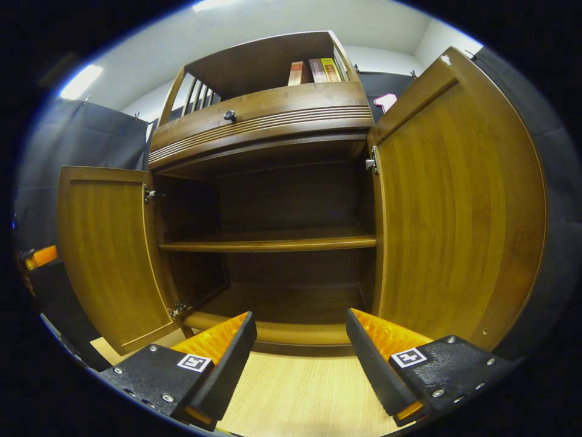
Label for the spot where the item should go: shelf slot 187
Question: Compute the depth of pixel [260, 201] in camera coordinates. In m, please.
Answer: approximately 0.755 metres

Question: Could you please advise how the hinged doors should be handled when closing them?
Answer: Swing each door gently by its outer edge, keeping the gripper clear of the hinges.

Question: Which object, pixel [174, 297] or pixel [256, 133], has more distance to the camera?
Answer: pixel [174, 297]

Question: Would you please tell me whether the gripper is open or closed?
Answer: It is open.

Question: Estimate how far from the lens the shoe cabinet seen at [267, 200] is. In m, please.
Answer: approximately 0.748 metres

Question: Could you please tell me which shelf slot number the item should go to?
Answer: Slot 187

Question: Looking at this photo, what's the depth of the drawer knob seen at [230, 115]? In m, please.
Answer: approximately 0.358 metres

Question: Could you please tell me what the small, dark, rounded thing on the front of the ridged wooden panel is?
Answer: A drawer knob

